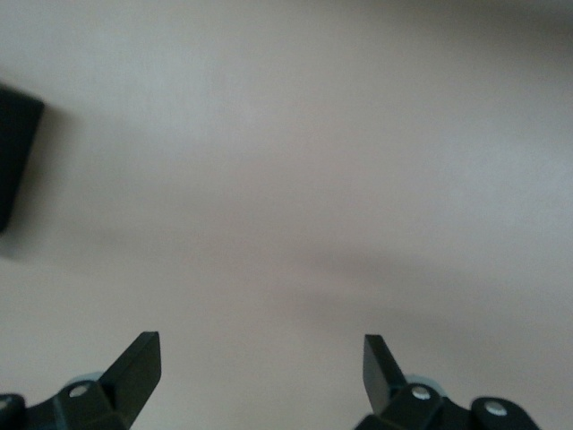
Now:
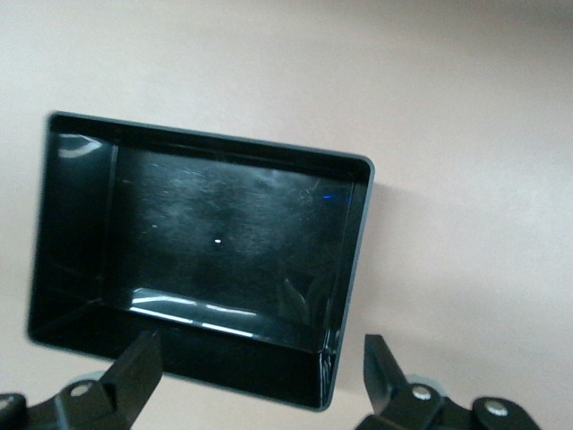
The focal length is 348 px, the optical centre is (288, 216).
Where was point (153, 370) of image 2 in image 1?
on the gripper
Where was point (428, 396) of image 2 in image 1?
on the gripper
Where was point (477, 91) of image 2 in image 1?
[523, 85]
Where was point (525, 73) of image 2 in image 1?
[559, 71]
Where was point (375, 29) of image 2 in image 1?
[445, 33]
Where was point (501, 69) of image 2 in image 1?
[541, 67]
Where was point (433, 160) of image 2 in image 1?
[488, 140]
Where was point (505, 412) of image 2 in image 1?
on the gripper
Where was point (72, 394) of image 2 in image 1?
on the gripper
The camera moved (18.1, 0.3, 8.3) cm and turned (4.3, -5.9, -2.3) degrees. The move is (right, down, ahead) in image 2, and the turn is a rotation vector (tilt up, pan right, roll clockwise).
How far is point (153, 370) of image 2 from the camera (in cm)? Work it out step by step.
Match in image 1: it moves with the camera, so can't triangulate
Estimated depth ≈ 14.3 cm
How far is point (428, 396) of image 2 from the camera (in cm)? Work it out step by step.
Match in image 1: it moves with the camera, so can't triangulate
Estimated depth ≈ 10.2 cm
